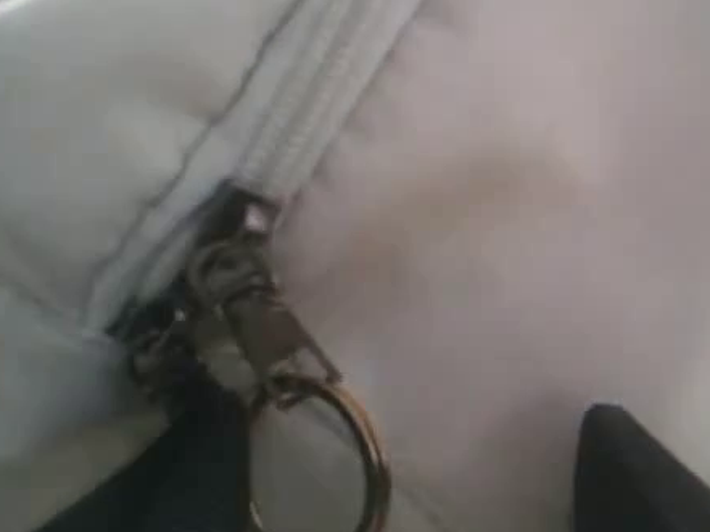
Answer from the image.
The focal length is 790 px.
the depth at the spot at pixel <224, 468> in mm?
97
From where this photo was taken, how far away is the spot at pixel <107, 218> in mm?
102
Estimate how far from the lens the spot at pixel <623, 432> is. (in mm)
104
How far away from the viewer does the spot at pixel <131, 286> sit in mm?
109
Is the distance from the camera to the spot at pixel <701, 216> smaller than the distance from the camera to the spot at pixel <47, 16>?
No
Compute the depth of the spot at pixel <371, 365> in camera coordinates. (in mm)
118
